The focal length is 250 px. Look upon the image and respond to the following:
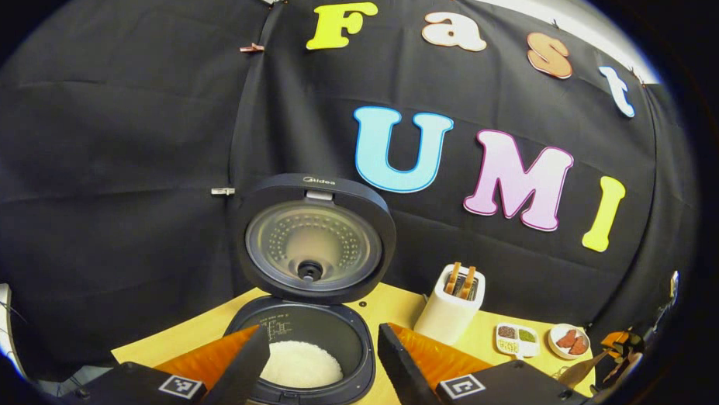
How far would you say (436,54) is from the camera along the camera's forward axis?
0.70 meters

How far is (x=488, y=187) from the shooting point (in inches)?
28.55

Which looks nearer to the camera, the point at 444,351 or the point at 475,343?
the point at 444,351

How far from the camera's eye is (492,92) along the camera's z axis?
66.6cm

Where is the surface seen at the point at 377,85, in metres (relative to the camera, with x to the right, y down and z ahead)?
(0.077, -0.470, 0.793)

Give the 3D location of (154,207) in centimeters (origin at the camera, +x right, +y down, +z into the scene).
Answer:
(-68.9, 0.9, 63.2)

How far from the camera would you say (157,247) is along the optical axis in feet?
2.14

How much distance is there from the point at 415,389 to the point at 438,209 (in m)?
0.75

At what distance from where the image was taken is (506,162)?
2.278 ft

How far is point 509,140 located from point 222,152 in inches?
42.14

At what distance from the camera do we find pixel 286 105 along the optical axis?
884mm

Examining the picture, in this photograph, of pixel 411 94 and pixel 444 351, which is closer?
pixel 444 351

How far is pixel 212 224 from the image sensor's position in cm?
89.5

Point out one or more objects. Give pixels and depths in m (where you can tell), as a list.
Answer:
- dark rice cooker (302,402): 0.196 m
- white toaster (451,306): 0.486 m
- spoon (576,372)

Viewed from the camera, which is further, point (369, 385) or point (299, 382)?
point (299, 382)

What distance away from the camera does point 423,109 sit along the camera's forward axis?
0.76m

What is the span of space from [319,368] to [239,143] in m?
0.97

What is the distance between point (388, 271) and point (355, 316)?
1.530 ft
